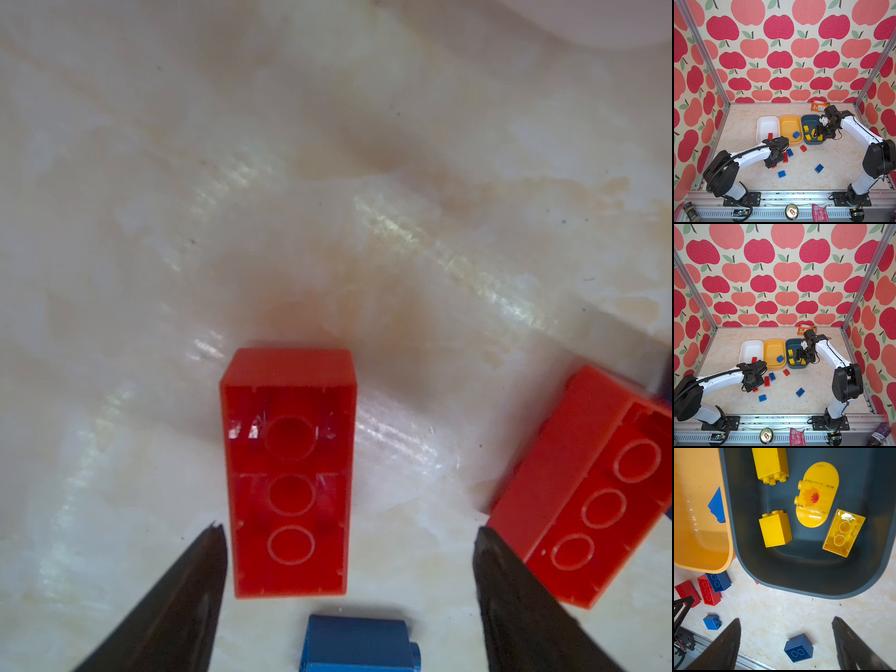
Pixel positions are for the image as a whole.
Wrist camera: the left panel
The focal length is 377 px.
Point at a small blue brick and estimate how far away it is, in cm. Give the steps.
Location: (357, 646)
Edge pixels: (304, 643), (415, 643)
Span in the image = 415 - 304 = 111 px
Actual span: about 4.2 cm
Distance = focal length * actual span / span in the image = 377 * 4.2 / 111 = 14.3 cm
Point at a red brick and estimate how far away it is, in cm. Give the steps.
Location: (290, 471)
Edge pixels: (288, 349), (288, 596)
Span in the image = 596 - 349 = 247 px
Actual span: about 6.7 cm
Distance = focal length * actual span / span in the image = 377 * 6.7 / 247 = 10.2 cm
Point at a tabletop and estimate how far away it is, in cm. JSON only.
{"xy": [52, 232], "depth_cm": 9.5}
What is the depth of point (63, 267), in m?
0.10
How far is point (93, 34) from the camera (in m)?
0.08
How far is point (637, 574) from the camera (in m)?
0.15
